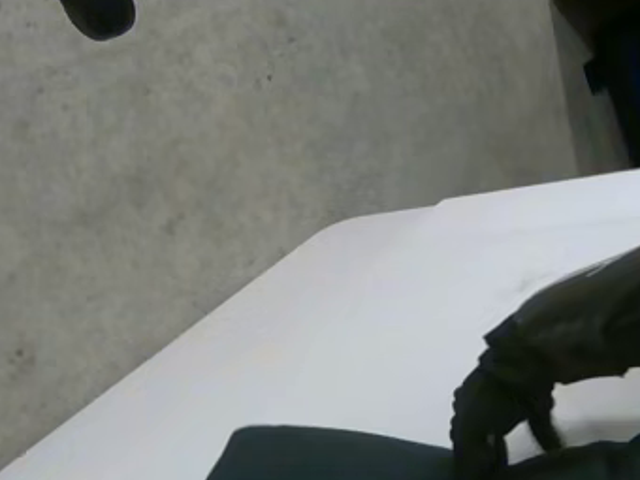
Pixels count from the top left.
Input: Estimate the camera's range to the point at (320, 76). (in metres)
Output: The point at (320, 76) has a depth from the camera of 1.026 metres.
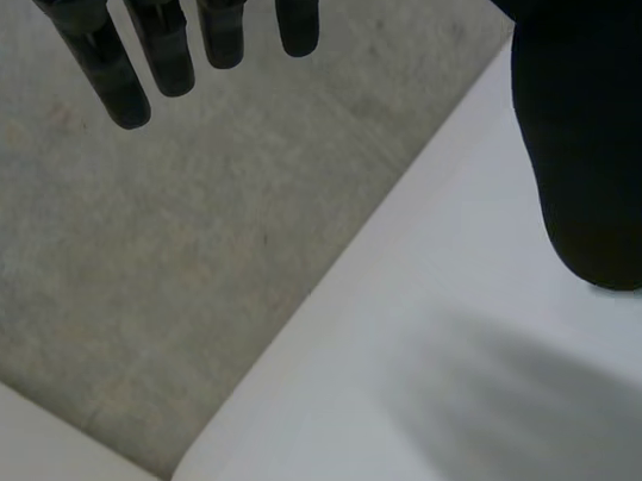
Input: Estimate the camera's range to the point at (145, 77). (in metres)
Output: The point at (145, 77) has a depth from the camera of 0.603 metres.
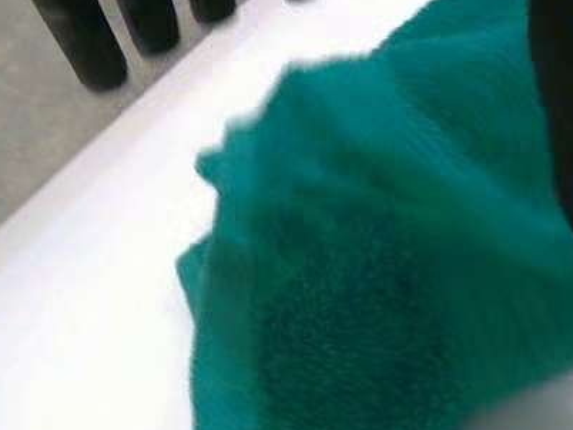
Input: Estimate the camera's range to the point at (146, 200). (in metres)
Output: The point at (146, 200) has a depth from the camera of 0.422 metres.
